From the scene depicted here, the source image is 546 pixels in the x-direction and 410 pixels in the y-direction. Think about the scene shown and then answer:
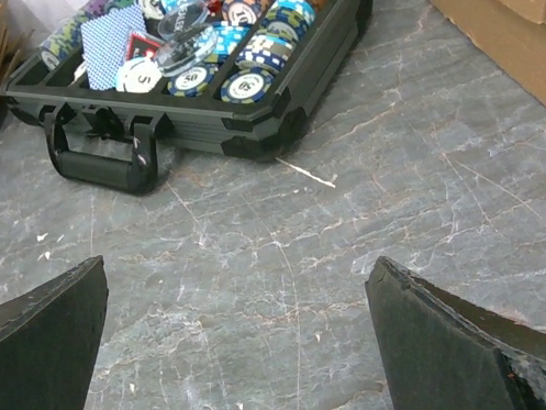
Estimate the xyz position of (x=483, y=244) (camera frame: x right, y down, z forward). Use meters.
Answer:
(0.119, 0.023, 0.276)

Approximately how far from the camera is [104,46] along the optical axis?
1.442ft

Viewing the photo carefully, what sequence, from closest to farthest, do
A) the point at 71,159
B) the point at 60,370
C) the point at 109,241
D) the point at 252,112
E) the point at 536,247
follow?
the point at 60,370
the point at 536,247
the point at 252,112
the point at 109,241
the point at 71,159

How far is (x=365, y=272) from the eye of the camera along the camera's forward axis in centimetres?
28.7

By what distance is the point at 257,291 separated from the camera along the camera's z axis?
0.301m

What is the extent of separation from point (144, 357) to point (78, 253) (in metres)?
0.123

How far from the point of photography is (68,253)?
37.5 cm

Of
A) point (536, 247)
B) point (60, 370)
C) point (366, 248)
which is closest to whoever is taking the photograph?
point (60, 370)

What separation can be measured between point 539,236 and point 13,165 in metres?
0.479

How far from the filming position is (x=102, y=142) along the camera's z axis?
45.6cm

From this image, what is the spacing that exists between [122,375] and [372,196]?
0.651 ft

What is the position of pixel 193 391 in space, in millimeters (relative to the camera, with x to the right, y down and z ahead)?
(-46, 109, 271)

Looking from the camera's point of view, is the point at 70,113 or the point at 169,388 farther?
the point at 70,113

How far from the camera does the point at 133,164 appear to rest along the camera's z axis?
0.372 meters

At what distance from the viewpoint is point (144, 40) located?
0.423 m

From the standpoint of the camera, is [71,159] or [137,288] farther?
[71,159]

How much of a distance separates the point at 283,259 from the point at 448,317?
21.5 cm

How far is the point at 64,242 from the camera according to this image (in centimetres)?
38.6

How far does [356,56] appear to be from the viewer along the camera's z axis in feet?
1.372

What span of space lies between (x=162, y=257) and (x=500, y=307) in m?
0.219

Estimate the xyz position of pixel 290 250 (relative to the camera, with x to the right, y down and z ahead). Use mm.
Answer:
(11, 30, 313)

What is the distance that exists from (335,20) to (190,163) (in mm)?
164
